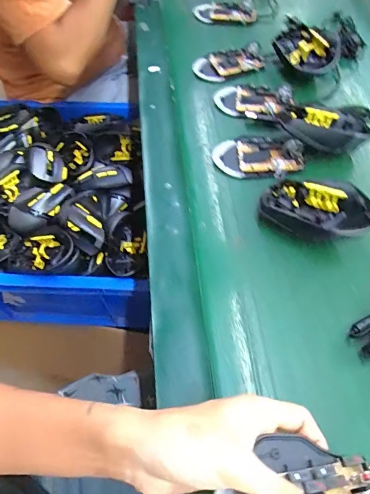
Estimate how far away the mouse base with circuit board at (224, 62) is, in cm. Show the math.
Endpoints: (194, 74), (260, 53)
Physical span ≈ 10.6 cm
Apparent span = √((260 − 194)² + (74 − 53)²) = 69 px
Focal length ≈ 360 px
Depth = focal length × physical span ÷ apparent span = 360 × 10.6 ÷ 69 = 55.3 cm
